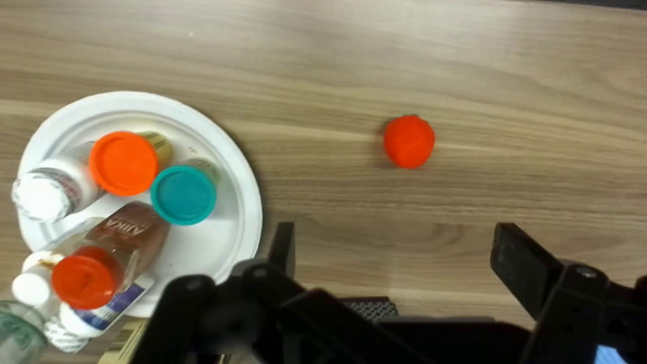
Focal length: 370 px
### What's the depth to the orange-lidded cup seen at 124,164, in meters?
0.293 m.

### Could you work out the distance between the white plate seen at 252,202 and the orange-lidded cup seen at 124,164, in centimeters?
10.8 cm.

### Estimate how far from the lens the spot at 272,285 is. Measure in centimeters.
10.7 cm.

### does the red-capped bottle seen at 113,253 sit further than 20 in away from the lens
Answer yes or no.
No.

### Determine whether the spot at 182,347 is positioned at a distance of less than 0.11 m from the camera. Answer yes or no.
Yes.

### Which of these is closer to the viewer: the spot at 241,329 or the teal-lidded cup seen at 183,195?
The spot at 241,329.

